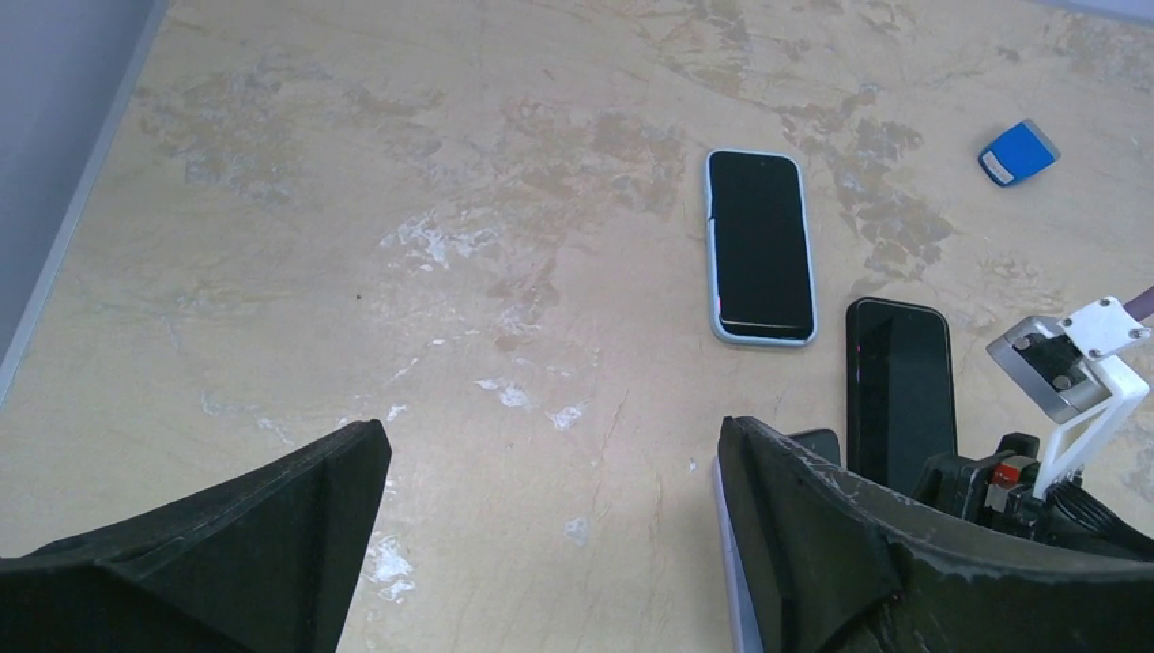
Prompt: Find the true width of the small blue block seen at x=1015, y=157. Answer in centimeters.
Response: 5.2 cm

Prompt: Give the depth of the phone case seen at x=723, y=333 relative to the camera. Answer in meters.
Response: 0.400 m

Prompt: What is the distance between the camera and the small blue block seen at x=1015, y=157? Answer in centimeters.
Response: 47.6 cm

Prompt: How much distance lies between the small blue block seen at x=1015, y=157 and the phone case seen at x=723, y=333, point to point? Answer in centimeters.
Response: 30.7 cm

